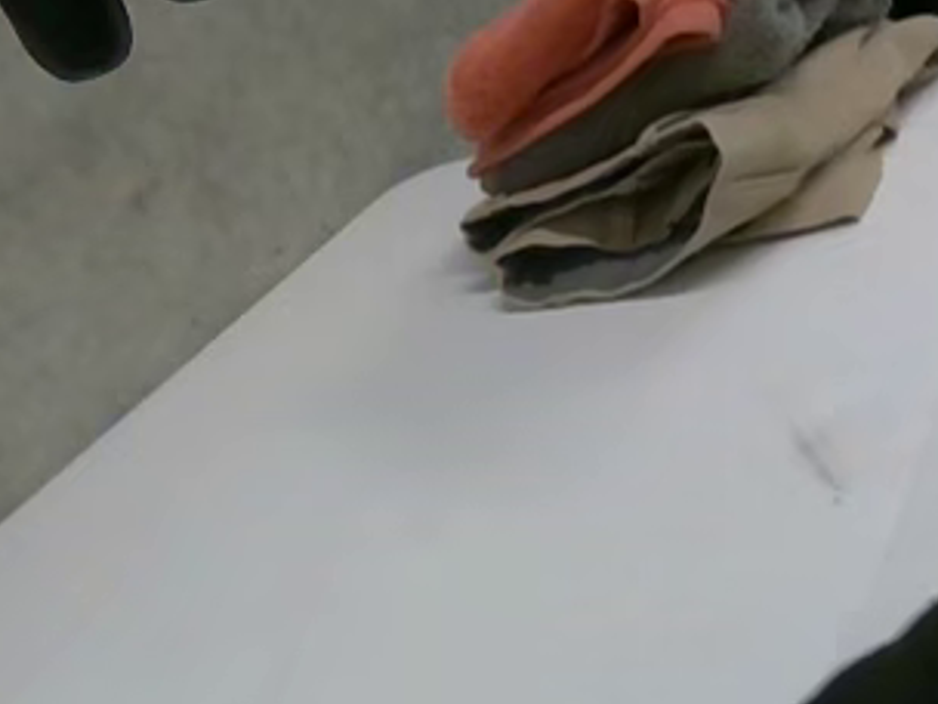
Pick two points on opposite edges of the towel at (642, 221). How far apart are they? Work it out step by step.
Physical span ≈ 22.4 cm
Edge pixels: (499, 288), (897, 104)
Apparent span = sqrt((897 - 499)^2 + (288 - 104)^2) = 438 px
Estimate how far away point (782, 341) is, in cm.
49.5
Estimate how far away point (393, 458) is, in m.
0.55
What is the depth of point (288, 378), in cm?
70.5
